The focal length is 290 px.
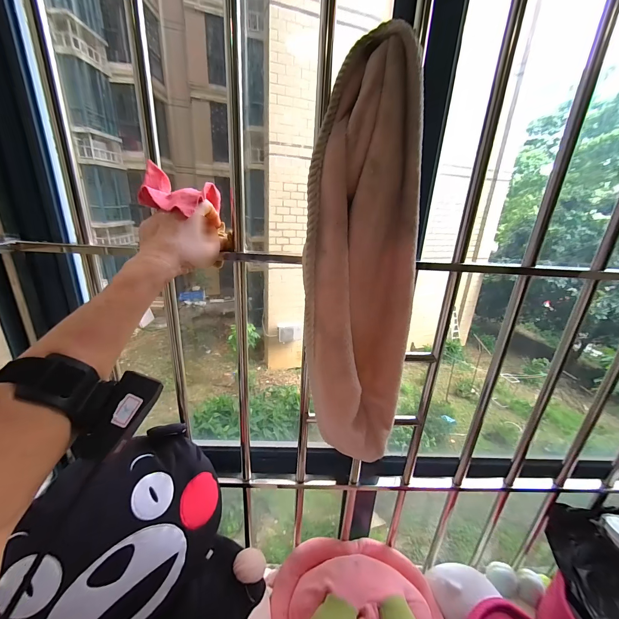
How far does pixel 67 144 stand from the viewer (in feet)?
1.25

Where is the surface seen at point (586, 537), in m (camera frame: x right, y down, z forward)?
(0.584, 0.483, 0.602)

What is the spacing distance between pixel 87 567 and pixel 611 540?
0.92 metres

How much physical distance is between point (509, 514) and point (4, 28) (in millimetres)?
1353

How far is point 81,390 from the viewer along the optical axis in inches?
8.68

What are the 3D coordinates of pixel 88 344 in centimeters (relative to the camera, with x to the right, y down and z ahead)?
(-18.6, 2.9, 24.0)

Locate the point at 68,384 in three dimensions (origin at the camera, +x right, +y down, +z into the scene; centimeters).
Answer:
(-18.0, 5.7, 21.4)

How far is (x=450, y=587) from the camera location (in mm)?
615

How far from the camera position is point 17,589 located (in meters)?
0.33

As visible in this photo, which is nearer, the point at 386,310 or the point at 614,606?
the point at 386,310

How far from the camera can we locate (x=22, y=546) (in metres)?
0.35

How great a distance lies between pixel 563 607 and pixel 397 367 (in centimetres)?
62.7

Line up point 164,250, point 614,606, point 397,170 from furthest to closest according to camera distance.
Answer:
point 614,606 > point 397,170 > point 164,250

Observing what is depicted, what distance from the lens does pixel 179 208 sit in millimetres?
346

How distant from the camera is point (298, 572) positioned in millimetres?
617

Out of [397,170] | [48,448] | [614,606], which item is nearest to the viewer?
[48,448]

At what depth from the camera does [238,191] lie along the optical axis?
1.297ft

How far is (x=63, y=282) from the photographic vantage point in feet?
1.55

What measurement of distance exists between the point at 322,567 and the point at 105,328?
666 mm

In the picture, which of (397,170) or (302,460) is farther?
(302,460)

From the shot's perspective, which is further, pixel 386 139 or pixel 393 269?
pixel 393 269

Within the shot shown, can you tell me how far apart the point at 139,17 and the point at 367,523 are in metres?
1.00

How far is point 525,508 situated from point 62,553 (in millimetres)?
957
